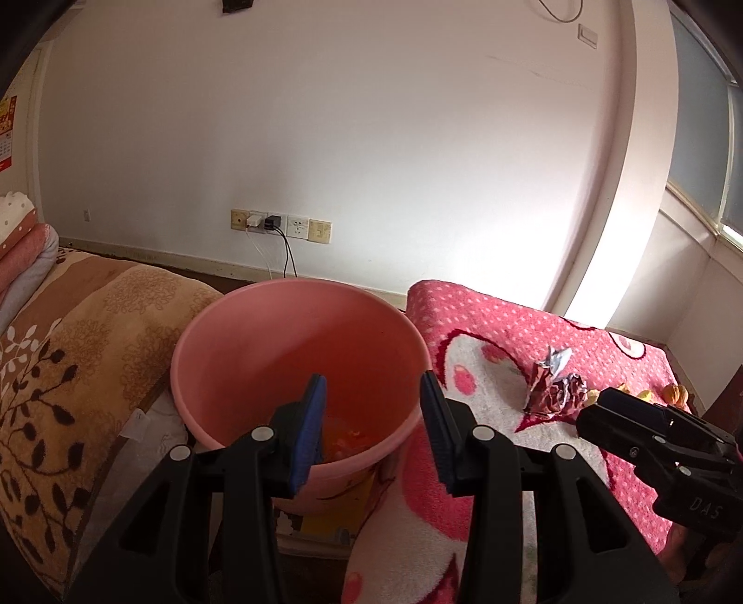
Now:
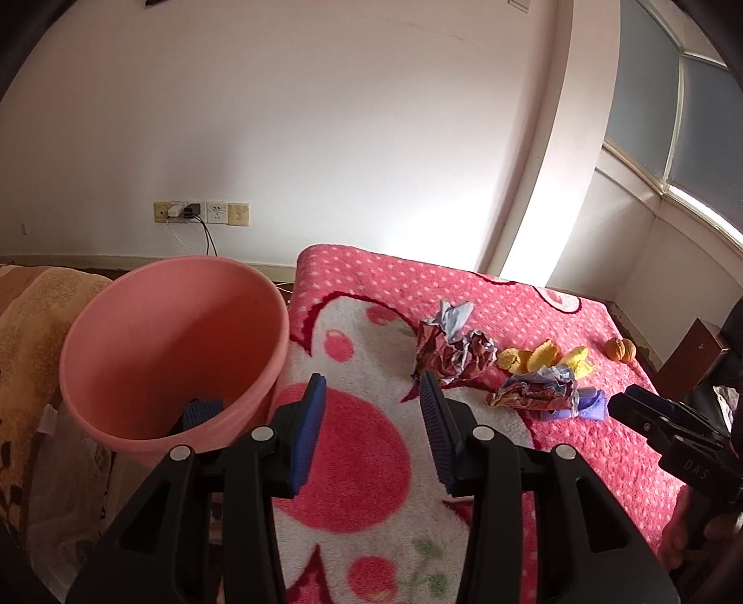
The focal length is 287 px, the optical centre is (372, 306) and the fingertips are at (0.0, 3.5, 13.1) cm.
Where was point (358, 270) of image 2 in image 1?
[471, 309]
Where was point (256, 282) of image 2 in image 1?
[383, 312]
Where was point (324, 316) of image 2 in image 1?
[451, 352]
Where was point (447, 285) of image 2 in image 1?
[542, 328]
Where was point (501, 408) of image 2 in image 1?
[585, 440]
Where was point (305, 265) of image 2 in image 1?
[424, 301]
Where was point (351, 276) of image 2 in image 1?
[465, 315]
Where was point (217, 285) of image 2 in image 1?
[335, 309]
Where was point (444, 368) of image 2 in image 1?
[552, 405]
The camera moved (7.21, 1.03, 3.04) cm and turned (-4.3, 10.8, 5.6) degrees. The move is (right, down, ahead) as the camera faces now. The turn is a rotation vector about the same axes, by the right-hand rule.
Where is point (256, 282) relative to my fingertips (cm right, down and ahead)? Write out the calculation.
Same point in image 1: (383, 312)
Lens distortion: too large to triangulate
Depth by eye ≈ 25.9 cm
Right of the camera ≈ -11.2 cm
Down from the camera ≈ -2.3 cm
From the fingertips = (right, down, depth) - fingertips = (-11.2, -2.3, 25.9) - (0.0, 3.5, 13.1) = (-11.2, -5.8, 12.8) cm
Between the fingers? no
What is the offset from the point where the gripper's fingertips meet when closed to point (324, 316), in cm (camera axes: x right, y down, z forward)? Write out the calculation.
Same point in image 1: (451, 352)
Lens distortion: small
Corrected for the turn = (451, 352) rotated by (4.3, -10.8, -5.6) degrees = (398, 324)
Disparity in x = 398 - 324 = 74 px
Pixels from centre = 398 - 372 = 26 px
Depth = (focal length * move right - pixels from centre * move ahead) / disparity = (287 * 7.21 - 26 * 3.04) / 74 = (2069.27 - 79.04) / 74 = 1990.23 / 74 = 26.9 cm
Right of the camera = (x - centre x) * depth / focal length = (324 - 372) * 26.9 / 287 = -4.5 cm
Down from the camera = (y - centre y) * depth / focal length = (316 - 306) * 26.9 / 287 = 0.9 cm
From the fingertips = (right, down, depth) - fingertips = (-4.5, 0.9, 26.9) - (0.0, 3.5, 13.1) = (-4.5, -2.6, 13.8) cm
Between the fingers? no
